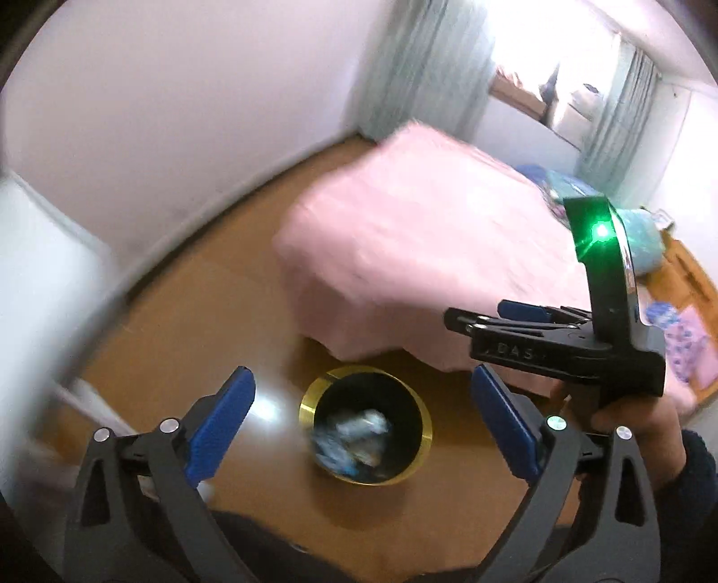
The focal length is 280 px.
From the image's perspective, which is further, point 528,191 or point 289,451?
point 528,191

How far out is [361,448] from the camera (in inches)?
23.84

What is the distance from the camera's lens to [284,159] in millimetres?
1441

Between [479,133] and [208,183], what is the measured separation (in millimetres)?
2439

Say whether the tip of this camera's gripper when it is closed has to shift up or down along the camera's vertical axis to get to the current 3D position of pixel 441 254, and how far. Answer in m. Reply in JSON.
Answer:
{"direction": "up", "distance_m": 0.119}

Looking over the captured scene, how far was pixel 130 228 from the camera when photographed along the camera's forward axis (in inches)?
24.93

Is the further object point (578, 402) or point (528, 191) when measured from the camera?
point (528, 191)

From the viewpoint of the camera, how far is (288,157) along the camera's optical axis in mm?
1470

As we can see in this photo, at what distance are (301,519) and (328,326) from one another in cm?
49.1

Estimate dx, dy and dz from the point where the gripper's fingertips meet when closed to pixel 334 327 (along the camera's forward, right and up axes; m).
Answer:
(0.457, -0.056, -0.042)

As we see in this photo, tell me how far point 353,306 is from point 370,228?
0.189 meters

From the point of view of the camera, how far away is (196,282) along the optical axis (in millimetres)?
877

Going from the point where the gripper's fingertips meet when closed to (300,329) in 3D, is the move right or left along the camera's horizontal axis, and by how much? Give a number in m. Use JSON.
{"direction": "left", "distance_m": 0.149}

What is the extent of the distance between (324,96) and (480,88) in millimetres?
1549

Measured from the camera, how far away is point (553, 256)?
2.958ft

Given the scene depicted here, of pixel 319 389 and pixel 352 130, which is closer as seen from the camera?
pixel 319 389

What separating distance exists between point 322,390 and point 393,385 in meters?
0.158

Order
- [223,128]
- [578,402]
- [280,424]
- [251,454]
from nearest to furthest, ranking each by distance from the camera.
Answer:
[578,402], [251,454], [280,424], [223,128]

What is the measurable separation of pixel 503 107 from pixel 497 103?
0.068 metres

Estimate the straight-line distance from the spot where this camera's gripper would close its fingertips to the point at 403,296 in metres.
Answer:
0.383

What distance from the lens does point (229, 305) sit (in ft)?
2.799

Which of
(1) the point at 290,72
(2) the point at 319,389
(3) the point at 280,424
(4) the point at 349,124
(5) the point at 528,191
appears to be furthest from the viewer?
(4) the point at 349,124

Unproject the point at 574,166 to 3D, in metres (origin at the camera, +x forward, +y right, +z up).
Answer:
(2.030, 2.257, 1.318)

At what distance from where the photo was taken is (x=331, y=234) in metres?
0.547

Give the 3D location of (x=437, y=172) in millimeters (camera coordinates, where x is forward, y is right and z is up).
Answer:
(1072, 329, 510)

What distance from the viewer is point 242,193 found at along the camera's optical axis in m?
1.209

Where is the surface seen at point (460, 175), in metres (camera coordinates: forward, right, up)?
(1.164, 0.474, 0.549)
